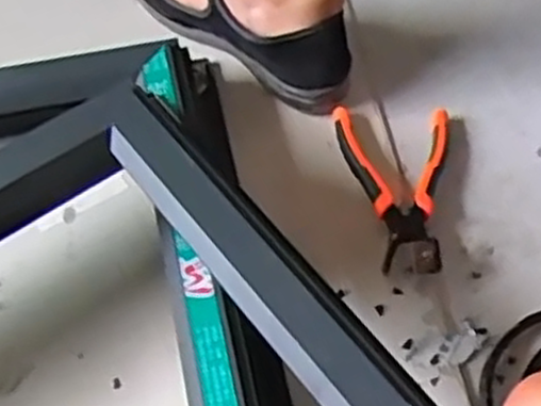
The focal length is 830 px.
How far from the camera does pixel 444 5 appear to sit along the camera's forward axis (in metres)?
0.819

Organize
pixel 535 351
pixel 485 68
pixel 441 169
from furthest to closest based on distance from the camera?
1. pixel 485 68
2. pixel 441 169
3. pixel 535 351

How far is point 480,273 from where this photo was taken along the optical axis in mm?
644

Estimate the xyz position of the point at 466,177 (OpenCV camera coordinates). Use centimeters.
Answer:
(16.3, -2.1, 68.3)

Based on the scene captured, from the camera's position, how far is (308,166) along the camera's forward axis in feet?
2.311

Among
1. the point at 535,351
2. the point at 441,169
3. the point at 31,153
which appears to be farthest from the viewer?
the point at 441,169

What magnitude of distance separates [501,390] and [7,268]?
38.4 centimetres

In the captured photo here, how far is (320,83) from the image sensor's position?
697mm

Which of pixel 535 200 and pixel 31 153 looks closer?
pixel 31 153

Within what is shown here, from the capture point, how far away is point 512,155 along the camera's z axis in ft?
2.313

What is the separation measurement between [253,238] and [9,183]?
16.3 cm

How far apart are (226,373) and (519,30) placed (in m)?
0.471

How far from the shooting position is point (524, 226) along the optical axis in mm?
660

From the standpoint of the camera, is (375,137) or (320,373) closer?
(320,373)

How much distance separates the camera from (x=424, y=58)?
2.542 ft

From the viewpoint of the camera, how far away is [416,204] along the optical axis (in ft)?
2.141

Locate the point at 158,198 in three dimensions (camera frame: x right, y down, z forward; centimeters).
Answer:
(-7.1, -0.3, 52.9)

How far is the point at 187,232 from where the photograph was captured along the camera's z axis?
0.506 meters

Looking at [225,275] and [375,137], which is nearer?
[225,275]

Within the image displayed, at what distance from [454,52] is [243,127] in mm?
219

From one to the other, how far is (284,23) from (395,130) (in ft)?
0.428

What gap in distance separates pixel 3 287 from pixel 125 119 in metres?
0.182

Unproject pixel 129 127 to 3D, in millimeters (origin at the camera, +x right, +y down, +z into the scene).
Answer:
(-93, -50, 553)
